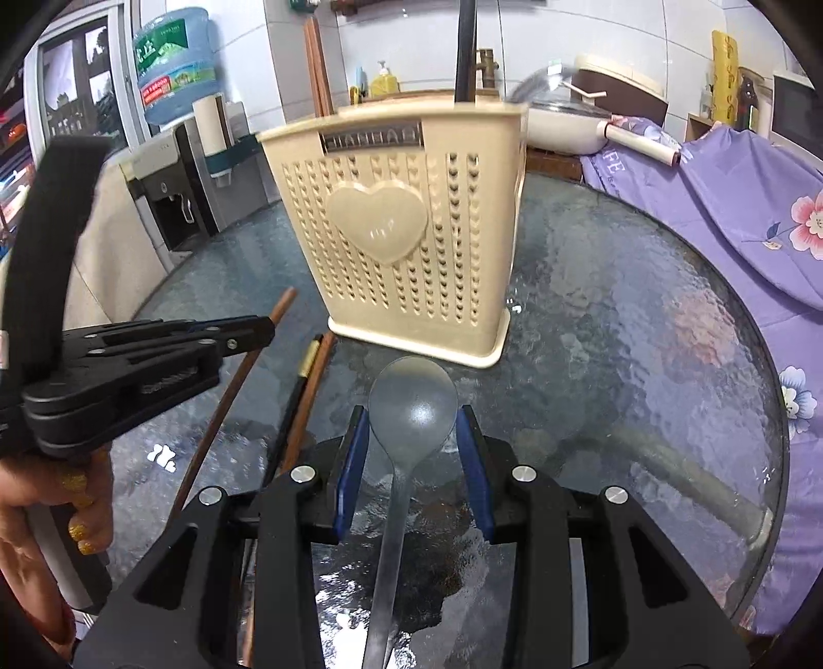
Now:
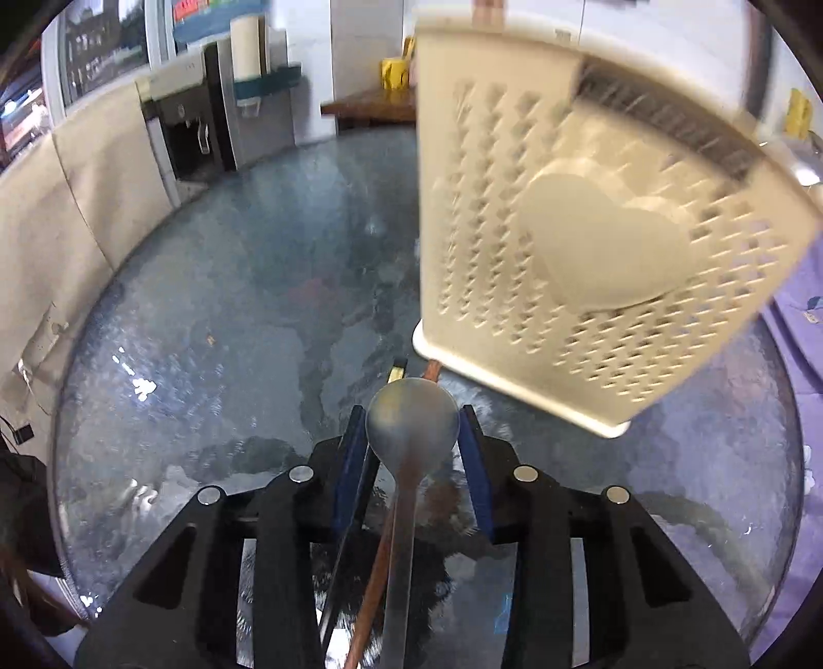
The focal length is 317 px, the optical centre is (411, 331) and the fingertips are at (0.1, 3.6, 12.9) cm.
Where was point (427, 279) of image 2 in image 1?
[316, 277]
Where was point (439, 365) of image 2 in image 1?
[352, 339]
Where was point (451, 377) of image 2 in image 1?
[365, 346]
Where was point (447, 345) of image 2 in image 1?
[347, 321]
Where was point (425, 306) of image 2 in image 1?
[323, 296]
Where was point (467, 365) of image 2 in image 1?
[364, 331]
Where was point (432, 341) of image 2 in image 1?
[338, 321]
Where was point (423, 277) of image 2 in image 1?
[314, 277]
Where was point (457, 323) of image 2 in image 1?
[343, 301]
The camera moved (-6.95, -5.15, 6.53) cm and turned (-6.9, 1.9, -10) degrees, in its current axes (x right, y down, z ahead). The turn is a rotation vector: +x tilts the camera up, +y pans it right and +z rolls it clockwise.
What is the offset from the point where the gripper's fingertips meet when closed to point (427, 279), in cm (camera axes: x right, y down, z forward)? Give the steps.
Same point in image 1: (316, 277)
Lens distortion: small
Without the rotation = (316, 277) rotated by (6.9, -1.9, 10) degrees = (316, 219)
Disparity in x = 316 − 427 = -111 px
Pixels from centre = 316 − 411 = -95 px
Depth = (focal length × move right − pixels from centre × move ahead) ÷ disparity = (317 × (-6.95) − (-95) × 6.53) ÷ (-111) = (-2203.15 − (-620.35)) ÷ (-111) = -1582.8 ÷ (-111) = 14.3 cm
Right of the camera = (x − centre x) × depth ÷ focal length = (427 − 411) × 14.3 ÷ 317 = 0.7 cm
Down from the camera = (y − centre y) × depth ÷ focal length = (279 − 331) × 14.3 ÷ 317 = -2.3 cm
From the fingertips = (right, down, depth) − fingertips = (0.7, -2.3, 14.3) − (0.1, 3.6, 12.9) = (0.6, -5.9, 1.4) cm
Between the fingers? no
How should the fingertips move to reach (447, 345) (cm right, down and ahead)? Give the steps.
Same point in image 1: (347, 321)
Lens distortion: small
Without the rotation = (347, 321) rotated by (6.9, -1.9, 10) degrees = (341, 270)
Disparity in x = 341 − 447 = -106 px
Pixels from centre = 341 − 411 = -70 px
Depth = (focal length × move right − pixels from centre × move ahead) ÷ disparity = (317 × (-6.95) − (-70) × 6.53) ÷ (-106) = (-2203.15 − (-457.1)) ÷ (-106) = -1746.05 ÷ (-106) = 16.5 cm
Right of the camera = (x − centre x) × depth ÷ focal length = (447 − 411) × 16.5 ÷ 317 = 1.9 cm
Down from the camera = (y − centre y) × depth ÷ focal length = (345 − 331) × 16.5 ÷ 317 = 0.7 cm
From the fingertips = (right, down, depth) − fingertips = (1.9, 0.7, 16.5) − (0.1, 3.6, 12.9) = (1.8, -2.9, 3.6) cm
Between the fingers? no
